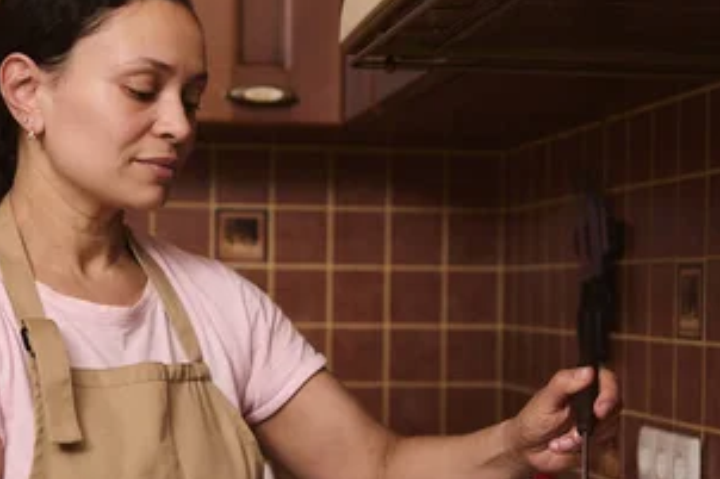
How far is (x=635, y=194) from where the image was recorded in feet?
6.10

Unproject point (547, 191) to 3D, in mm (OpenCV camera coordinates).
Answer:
(289, -73, 2239)

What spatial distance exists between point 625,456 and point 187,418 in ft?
2.37

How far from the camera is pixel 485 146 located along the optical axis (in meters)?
2.46

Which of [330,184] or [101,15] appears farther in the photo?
[330,184]

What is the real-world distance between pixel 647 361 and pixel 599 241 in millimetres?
188

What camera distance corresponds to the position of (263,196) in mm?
2434

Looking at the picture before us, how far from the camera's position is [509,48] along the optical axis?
1.36m

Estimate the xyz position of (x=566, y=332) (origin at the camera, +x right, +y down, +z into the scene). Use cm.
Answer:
(31, 14, 214)

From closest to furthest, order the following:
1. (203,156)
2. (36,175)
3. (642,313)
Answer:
(36,175)
(642,313)
(203,156)

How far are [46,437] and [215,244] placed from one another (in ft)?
3.77

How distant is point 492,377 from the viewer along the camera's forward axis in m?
2.51

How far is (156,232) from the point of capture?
2.39m

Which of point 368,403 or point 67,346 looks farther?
point 368,403

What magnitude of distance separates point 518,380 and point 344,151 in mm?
484

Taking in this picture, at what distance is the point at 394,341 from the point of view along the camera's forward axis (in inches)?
97.7

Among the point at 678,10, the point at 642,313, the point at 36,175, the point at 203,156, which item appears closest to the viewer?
the point at 678,10

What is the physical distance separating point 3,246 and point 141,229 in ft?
3.27

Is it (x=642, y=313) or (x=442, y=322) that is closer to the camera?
(x=642, y=313)

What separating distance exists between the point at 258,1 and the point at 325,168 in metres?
0.47

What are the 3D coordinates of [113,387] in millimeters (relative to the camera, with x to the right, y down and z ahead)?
(-230, 138, 1352)

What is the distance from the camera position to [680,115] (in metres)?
1.72

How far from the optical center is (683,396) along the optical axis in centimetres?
171
